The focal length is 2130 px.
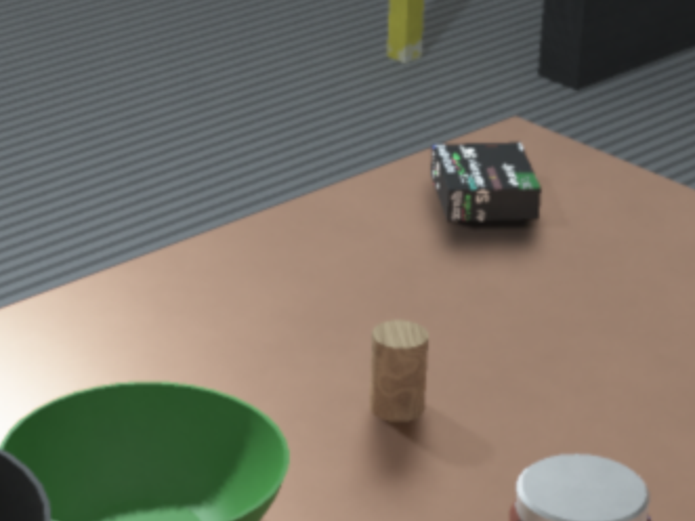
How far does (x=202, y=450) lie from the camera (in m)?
1.298

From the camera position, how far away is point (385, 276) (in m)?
1.566

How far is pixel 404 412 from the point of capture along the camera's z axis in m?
1.381

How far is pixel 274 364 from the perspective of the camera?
1446 millimetres

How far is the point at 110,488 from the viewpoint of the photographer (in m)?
1.290

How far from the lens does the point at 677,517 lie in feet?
4.244

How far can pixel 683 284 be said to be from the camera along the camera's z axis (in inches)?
61.70

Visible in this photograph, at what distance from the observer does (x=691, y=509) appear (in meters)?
1.302
